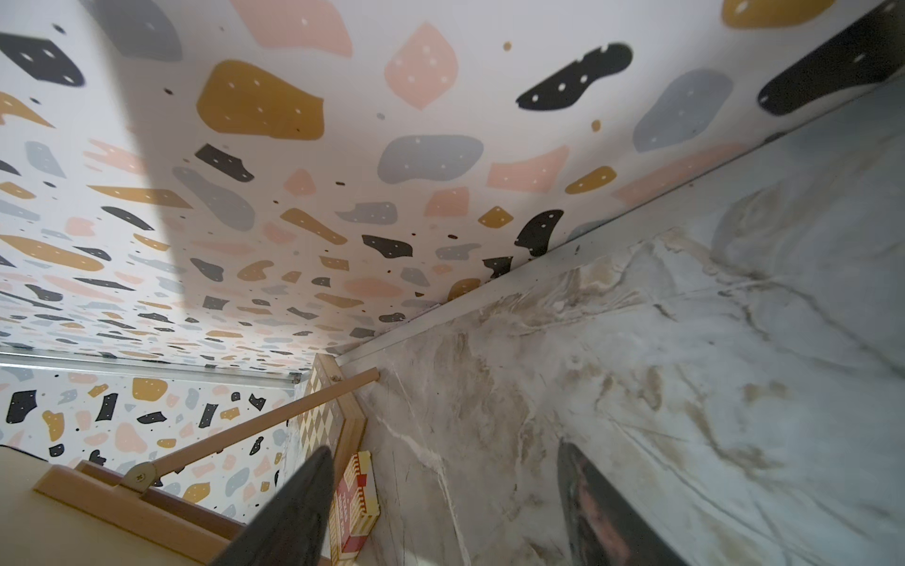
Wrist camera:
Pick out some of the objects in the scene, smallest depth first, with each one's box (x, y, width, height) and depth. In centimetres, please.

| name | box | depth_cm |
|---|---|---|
| wooden folding frame | [33, 355, 346, 208] | 22.7 |
| red and yellow box | [329, 451, 50, 115] | 31.9 |
| wooden chessboard box | [296, 354, 71, 133] | 38.8 |

